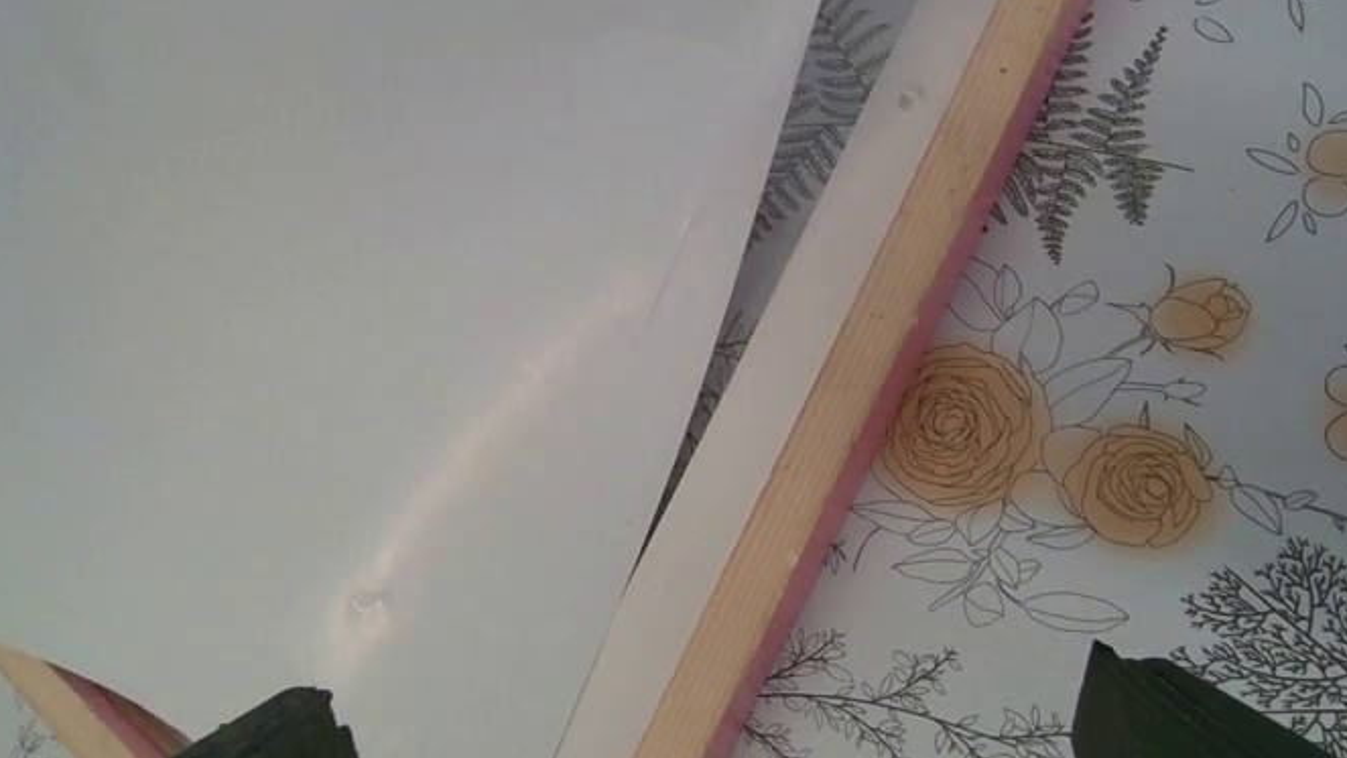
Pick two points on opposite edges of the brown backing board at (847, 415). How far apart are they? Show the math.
Actual size: about 1.9 cm
Edges: (809, 397), (882, 433)
Apparent size = sqrt((882 - 809)^2 + (433 - 397)^2) = 81 px
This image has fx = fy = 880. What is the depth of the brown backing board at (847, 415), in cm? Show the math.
Distance = focal length * actual size / apparent size = 880 * 1.9 / 81 = 20.6 cm
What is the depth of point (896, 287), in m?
0.200
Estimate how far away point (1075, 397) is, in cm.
19.6
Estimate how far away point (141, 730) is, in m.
0.278
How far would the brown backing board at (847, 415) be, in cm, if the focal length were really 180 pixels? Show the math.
Distance = focal length * actual size / apparent size = 180 * 1.9 / 81 = 4.2 cm
